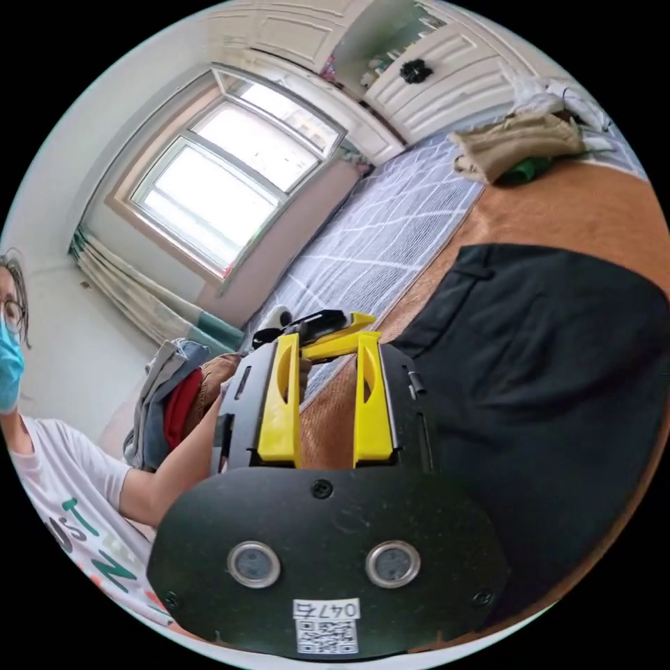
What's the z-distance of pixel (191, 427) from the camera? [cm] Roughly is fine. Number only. 34
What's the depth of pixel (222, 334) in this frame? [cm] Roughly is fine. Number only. 146
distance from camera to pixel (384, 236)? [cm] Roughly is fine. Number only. 55
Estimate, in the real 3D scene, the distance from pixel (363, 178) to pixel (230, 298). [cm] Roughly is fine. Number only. 161
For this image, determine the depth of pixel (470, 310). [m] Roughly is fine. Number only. 0.18
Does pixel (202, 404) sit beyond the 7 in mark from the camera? yep
